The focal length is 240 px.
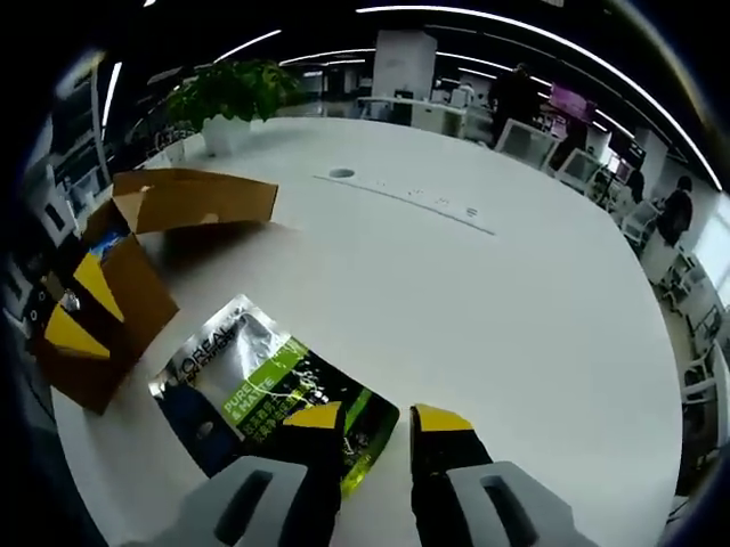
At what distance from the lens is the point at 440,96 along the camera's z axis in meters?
3.733

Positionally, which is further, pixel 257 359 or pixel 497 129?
pixel 497 129

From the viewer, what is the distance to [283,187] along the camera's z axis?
32.3cm

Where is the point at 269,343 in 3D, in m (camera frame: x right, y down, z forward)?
(-0.076, 0.036, 0.159)

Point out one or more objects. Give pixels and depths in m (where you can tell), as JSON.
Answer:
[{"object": "potted plant", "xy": [228, 91]}, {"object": "open brown cardboard shoe box", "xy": [108, 318]}, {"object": "round white table", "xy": [479, 308], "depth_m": 0.194}, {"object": "round cable port", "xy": [340, 174]}]

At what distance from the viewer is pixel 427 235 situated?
25.8cm

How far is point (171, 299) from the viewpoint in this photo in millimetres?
157

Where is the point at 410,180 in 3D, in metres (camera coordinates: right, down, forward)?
(0.056, -0.183, 0.360)

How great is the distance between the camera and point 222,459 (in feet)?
0.322

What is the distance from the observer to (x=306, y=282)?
0.658ft

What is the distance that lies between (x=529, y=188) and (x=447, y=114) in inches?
103.69

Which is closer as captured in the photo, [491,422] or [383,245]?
[491,422]

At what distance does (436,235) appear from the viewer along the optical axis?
25.9 centimetres

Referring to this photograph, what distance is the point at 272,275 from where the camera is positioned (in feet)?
0.668

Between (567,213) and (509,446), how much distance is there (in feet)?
1.666

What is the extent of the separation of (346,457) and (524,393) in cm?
13.2

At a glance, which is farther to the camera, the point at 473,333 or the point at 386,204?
the point at 386,204

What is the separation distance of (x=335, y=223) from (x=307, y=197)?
0.083 m
